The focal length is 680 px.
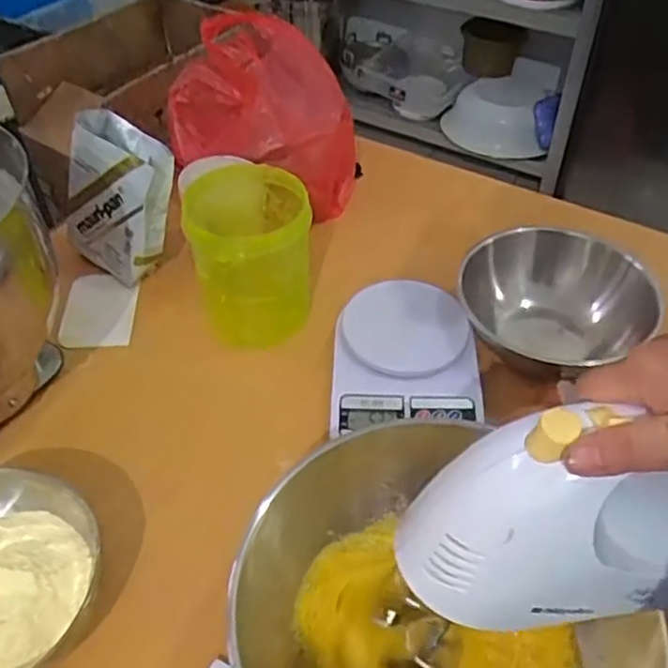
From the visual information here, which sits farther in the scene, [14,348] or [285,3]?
[285,3]

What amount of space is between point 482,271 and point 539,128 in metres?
1.376

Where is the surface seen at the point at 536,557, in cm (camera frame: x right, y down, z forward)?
(9.6, 10.6, 32.4)

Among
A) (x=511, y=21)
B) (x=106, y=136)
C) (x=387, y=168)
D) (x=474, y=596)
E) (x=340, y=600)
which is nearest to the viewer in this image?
(x=474, y=596)

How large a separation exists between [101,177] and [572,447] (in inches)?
22.27

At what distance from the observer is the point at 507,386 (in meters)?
0.664

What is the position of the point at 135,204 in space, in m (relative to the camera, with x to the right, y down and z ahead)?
(-0.201, -0.132, 0.694)

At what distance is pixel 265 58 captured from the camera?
0.820 m

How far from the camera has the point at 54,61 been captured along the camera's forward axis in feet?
3.503

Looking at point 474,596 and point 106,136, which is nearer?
point 474,596

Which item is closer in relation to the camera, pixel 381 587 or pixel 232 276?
pixel 381 587

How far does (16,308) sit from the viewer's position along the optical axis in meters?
0.561

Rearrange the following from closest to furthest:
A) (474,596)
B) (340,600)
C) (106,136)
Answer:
(474,596) → (340,600) → (106,136)

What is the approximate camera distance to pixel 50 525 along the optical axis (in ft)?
1.730

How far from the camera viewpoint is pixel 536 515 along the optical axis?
12.41 inches

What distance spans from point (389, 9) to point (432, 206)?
1.518 m

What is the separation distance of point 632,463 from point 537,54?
192.9 cm

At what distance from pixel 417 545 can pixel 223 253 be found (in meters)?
0.348

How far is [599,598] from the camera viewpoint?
33.8 cm

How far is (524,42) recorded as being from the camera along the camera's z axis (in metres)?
1.942

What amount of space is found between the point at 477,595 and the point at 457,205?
643 mm

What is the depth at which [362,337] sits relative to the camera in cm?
66.0

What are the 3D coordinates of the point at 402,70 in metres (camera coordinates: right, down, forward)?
(0.217, -0.827, 2.151)
